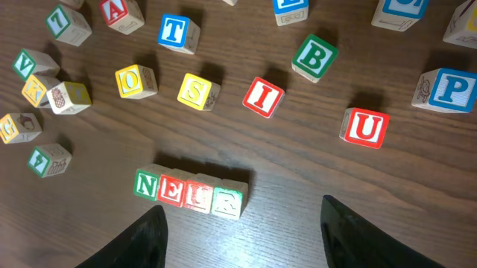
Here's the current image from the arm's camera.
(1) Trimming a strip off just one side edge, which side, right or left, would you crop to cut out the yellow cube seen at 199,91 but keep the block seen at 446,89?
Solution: left
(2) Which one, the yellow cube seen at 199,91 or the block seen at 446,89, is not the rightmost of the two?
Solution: the yellow cube
